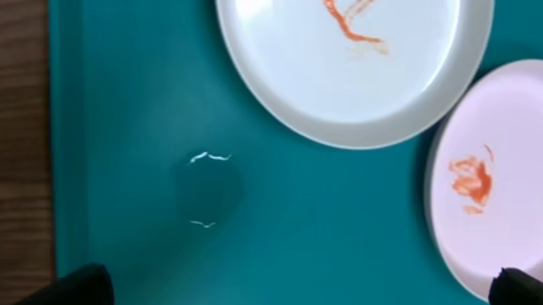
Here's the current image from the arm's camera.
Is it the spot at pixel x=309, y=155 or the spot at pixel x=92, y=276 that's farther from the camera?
The spot at pixel x=309, y=155.
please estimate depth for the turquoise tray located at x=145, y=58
Roughly 24.3 cm.
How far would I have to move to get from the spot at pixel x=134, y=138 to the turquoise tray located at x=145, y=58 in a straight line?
Roughly 4.5 cm.
